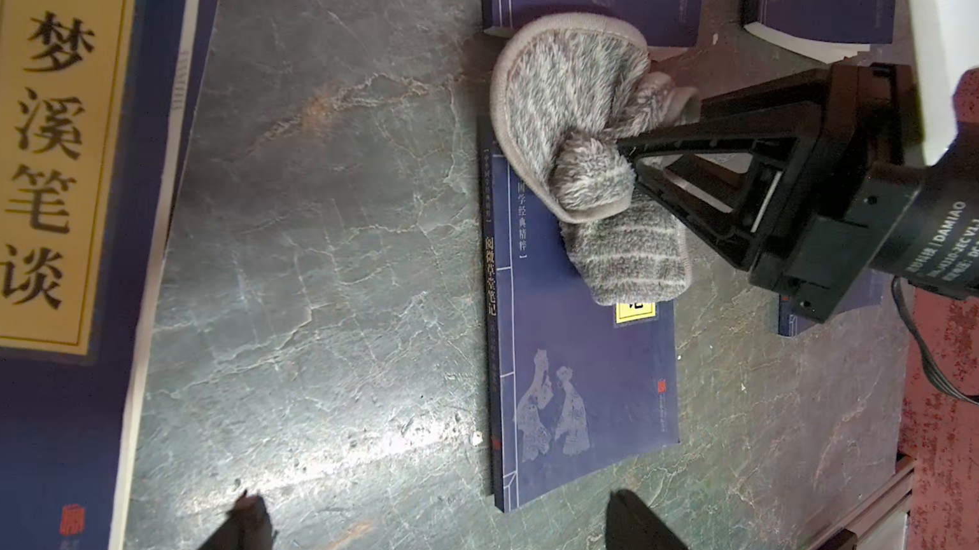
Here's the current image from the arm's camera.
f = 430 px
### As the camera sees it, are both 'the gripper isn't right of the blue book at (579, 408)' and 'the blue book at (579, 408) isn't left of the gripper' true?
yes

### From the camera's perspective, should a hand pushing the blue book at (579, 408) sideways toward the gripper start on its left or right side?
right

